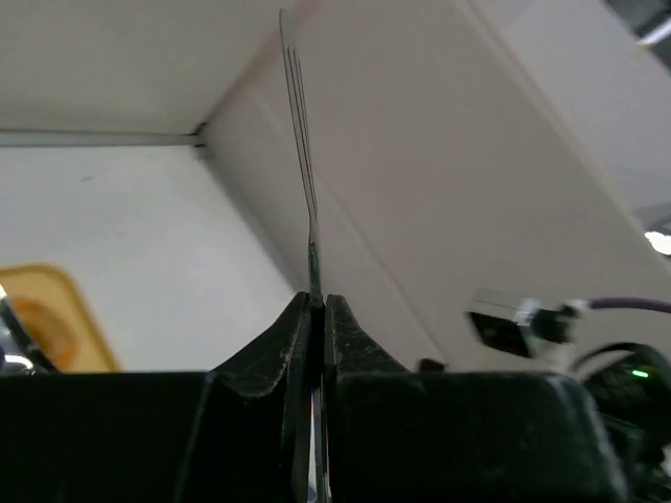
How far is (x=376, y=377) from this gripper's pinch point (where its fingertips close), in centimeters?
11.6

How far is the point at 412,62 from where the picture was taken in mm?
683

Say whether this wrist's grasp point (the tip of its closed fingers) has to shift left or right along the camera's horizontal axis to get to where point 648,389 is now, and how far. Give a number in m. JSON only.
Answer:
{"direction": "right", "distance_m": 0.212}

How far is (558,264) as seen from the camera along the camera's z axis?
2.202 ft

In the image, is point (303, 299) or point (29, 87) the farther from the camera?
point (29, 87)

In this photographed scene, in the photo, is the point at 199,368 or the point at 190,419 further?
the point at 199,368

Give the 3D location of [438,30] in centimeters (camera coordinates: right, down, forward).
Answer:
(16.2, -36.6, 65.7)

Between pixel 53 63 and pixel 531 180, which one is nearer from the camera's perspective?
pixel 53 63

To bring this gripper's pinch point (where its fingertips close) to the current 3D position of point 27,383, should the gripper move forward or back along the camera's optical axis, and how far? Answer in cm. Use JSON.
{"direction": "back", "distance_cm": 11.6}

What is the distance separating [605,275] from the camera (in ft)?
2.130

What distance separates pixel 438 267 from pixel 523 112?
11.42 inches

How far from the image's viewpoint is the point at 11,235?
447 millimetres

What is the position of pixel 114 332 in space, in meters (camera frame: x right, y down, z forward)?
(-0.262, 0.088, 0.477)

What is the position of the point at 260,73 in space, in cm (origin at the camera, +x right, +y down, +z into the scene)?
(-15.0, -35.4, 78.7)

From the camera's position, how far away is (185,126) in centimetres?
78.0

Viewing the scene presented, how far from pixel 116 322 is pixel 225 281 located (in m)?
0.202

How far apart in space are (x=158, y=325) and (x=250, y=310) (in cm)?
16.9

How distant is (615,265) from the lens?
64.0 cm

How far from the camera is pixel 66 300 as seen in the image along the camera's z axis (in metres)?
0.453

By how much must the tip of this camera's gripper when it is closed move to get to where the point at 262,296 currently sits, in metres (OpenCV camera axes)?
(-0.127, 0.051, 0.569)

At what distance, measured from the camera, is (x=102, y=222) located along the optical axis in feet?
1.792

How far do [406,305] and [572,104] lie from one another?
1.425 meters

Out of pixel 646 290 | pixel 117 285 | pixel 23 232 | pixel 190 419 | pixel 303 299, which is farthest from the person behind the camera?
pixel 646 290

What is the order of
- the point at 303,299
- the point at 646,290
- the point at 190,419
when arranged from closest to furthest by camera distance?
the point at 190,419, the point at 303,299, the point at 646,290

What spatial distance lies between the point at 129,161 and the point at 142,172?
0.024m

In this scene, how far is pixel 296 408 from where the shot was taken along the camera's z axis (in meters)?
0.082

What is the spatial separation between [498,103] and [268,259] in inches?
19.06
